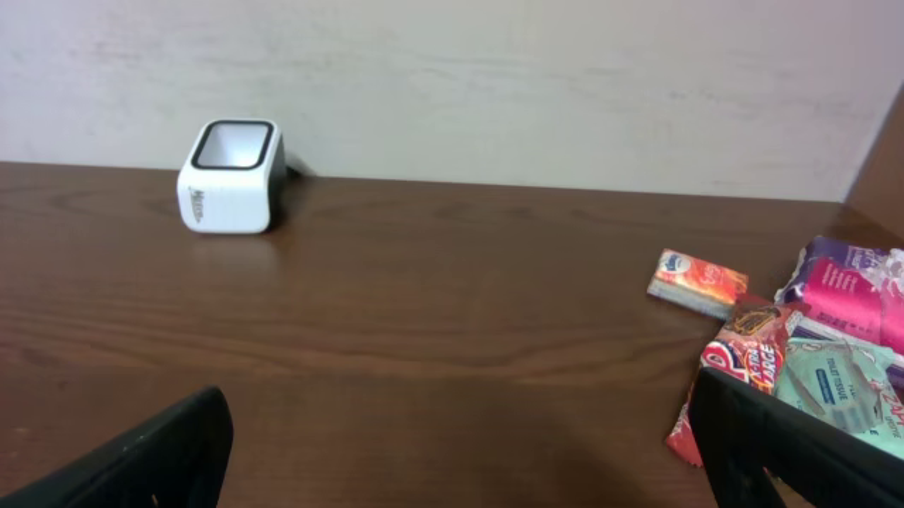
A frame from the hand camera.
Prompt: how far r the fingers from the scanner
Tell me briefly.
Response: Around 40.8 cm, I'd say.

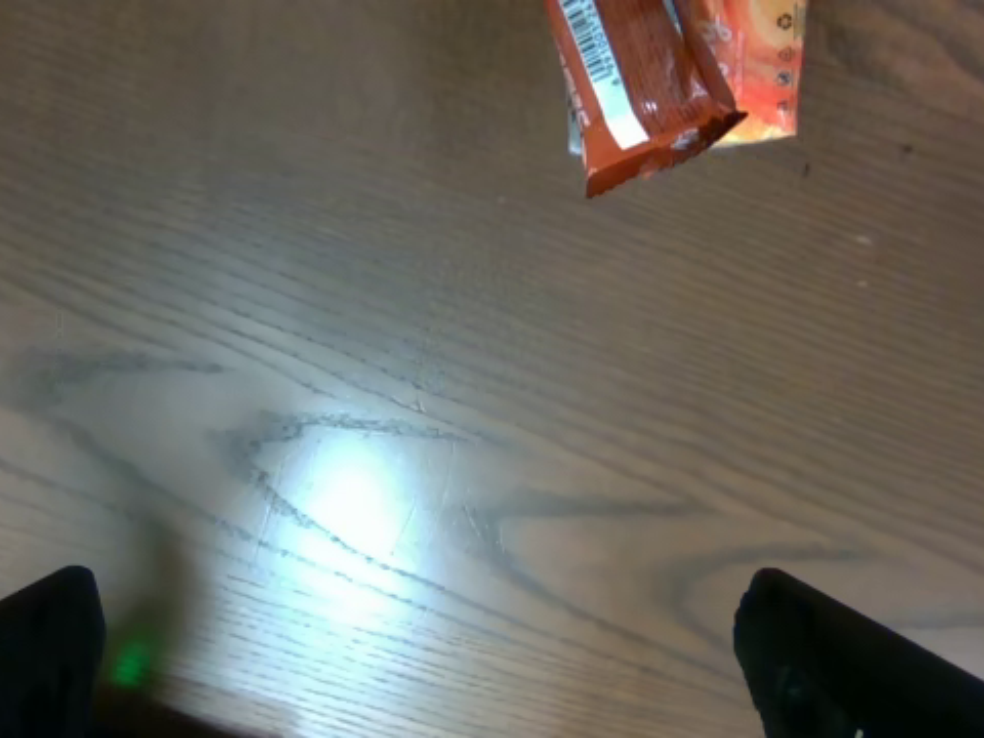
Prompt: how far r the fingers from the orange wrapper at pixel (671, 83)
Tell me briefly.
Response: Around 17.6 cm, I'd say.

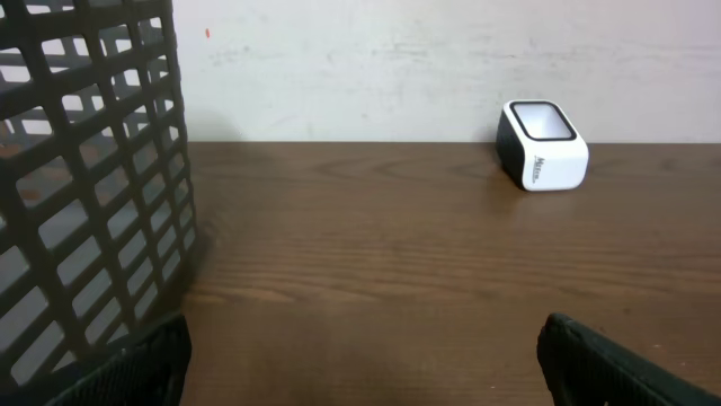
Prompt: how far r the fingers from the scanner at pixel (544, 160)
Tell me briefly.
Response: Around 42.7 cm, I'd say.

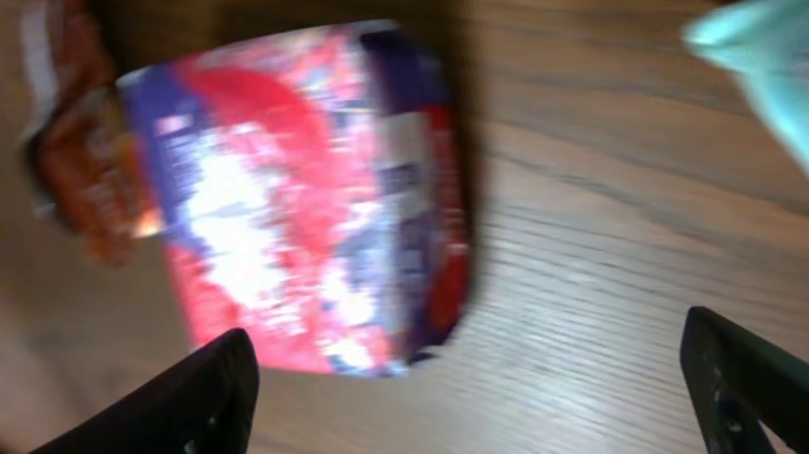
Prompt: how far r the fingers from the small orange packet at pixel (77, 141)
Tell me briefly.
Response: Around 23.9 cm, I'd say.

